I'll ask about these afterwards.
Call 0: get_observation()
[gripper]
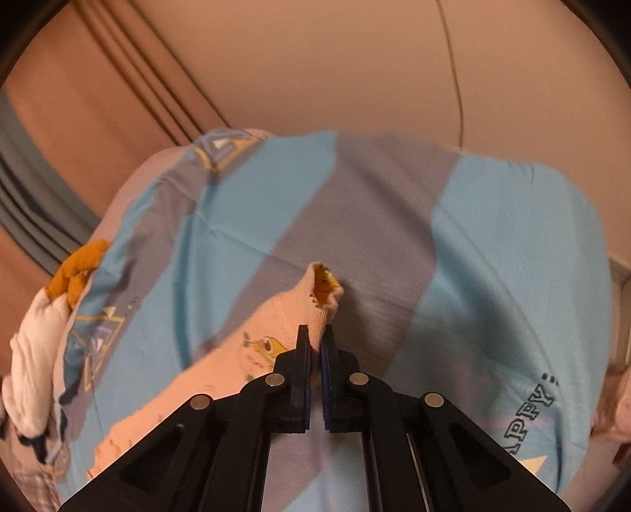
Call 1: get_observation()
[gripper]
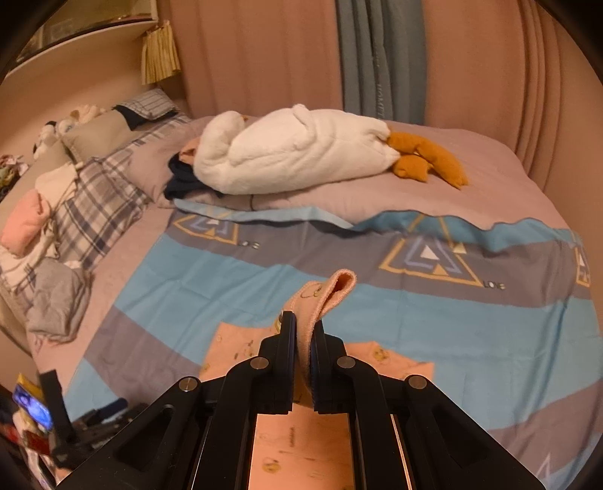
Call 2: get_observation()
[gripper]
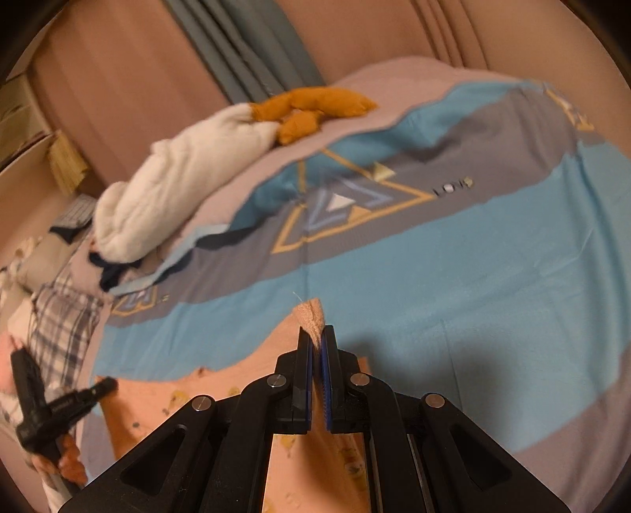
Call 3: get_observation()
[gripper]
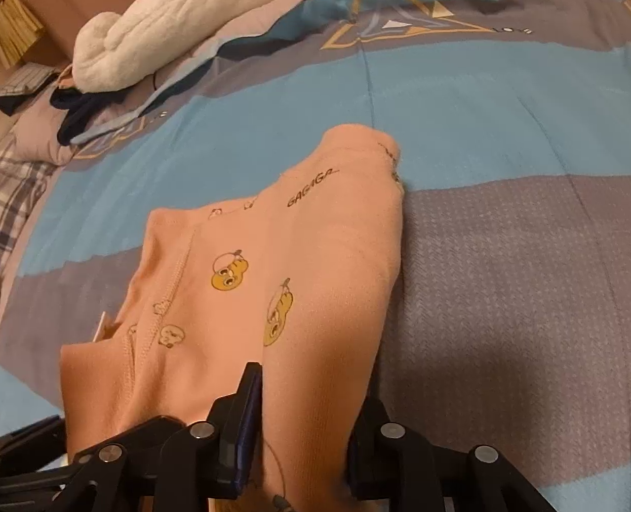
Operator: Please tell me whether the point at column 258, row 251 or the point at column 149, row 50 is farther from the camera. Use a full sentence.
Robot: When the point at column 258, row 251 and the point at column 149, row 50 are compared by camera distance, the farther is the point at column 149, row 50.
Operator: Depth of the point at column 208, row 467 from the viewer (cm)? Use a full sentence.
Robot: The point at column 208, row 467 sits 6.2 cm from the camera.
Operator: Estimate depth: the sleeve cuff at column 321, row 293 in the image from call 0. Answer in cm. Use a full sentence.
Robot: Along the camera's viewing axis, the sleeve cuff at column 321, row 293 in the image from call 0 is 14.4 cm out.
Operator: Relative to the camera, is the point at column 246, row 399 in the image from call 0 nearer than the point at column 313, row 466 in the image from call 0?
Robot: Yep
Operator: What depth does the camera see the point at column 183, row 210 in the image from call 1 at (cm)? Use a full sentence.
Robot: From where the picture was taken, the point at column 183, row 210 in the image from call 1 is about 66.7 cm away.
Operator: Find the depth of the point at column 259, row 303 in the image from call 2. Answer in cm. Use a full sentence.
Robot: The camera is separated from the point at column 259, row 303 in the image from call 2 by 30.3 cm.
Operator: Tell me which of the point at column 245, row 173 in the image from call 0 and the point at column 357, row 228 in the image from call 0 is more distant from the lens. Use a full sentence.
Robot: For the point at column 245, row 173 in the image from call 0 versus the point at column 357, row 228 in the image from call 0, the deeper object is the point at column 245, row 173 in the image from call 0.
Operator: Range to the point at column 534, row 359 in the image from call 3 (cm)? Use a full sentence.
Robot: Seen from the camera, the point at column 534, row 359 in the image from call 3 lies at a depth of 10.7 cm.
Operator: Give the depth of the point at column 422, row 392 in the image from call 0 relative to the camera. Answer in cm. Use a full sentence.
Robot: The distance between the lens and the point at column 422, row 392 in the image from call 0 is 12.4 cm.
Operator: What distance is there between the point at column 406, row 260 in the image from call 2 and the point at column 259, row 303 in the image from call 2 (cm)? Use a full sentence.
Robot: The segment joining the point at column 406, row 260 in the image from call 2 and the point at column 259, row 303 in the image from call 2 has a length of 18.6 cm.
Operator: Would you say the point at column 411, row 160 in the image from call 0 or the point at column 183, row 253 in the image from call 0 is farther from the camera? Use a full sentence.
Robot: Between the point at column 183, row 253 in the image from call 0 and the point at column 411, row 160 in the image from call 0, the one that lies farther from the camera is the point at column 183, row 253 in the image from call 0.
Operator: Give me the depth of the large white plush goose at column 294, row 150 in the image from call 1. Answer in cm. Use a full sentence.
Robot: From the look of it, the large white plush goose at column 294, row 150 in the image from call 1 is 49.1 cm from the camera.
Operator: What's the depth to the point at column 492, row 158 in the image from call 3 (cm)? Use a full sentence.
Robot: The camera is separated from the point at column 492, row 158 in the image from call 3 by 17.5 cm.
